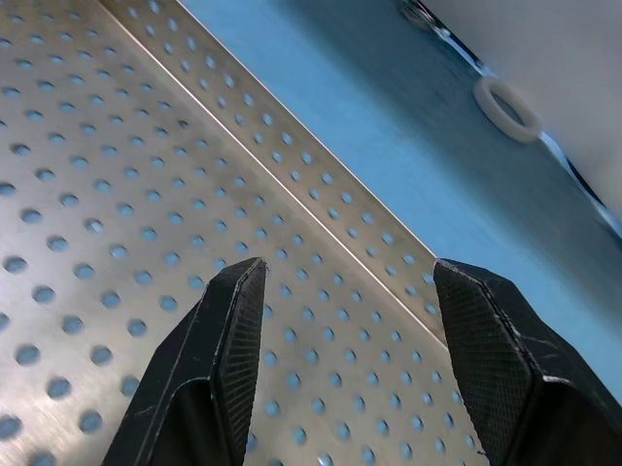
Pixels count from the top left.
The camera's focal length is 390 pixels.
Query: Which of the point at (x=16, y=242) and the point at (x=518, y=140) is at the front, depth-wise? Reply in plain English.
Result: Comparing the point at (x=16, y=242) and the point at (x=518, y=140), the smaller distance from the camera belongs to the point at (x=16, y=242).
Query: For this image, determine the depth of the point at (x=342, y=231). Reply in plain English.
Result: The depth of the point at (x=342, y=231) is 0.201 m.
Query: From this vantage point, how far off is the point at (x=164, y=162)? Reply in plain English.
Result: The point at (x=164, y=162) sits 0.175 m from the camera.
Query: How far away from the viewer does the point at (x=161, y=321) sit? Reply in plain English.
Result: Judging by eye, the point at (x=161, y=321) is 0.139 m from the camera.
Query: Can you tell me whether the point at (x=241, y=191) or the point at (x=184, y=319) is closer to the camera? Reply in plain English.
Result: Looking at the point at (x=241, y=191) and the point at (x=184, y=319), what sits nearer the lens is the point at (x=184, y=319).
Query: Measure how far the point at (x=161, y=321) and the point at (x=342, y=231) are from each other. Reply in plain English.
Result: The point at (x=161, y=321) and the point at (x=342, y=231) are 0.099 m apart.
